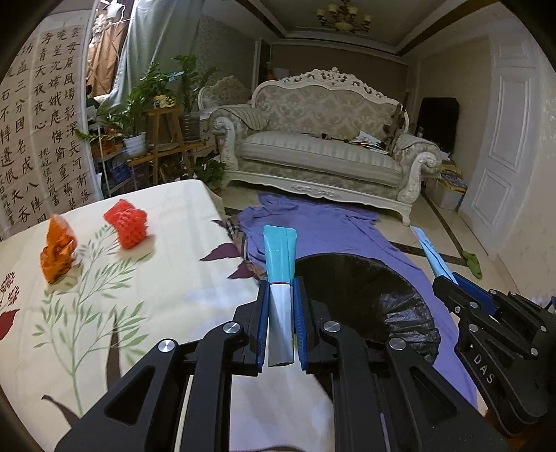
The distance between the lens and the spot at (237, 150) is 1.59 m.
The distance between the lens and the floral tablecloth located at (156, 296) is 0.18 m.
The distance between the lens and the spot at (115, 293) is 0.17 m.
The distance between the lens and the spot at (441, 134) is 2.25 m.
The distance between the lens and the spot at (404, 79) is 3.37 m.
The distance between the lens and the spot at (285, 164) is 1.54 m.
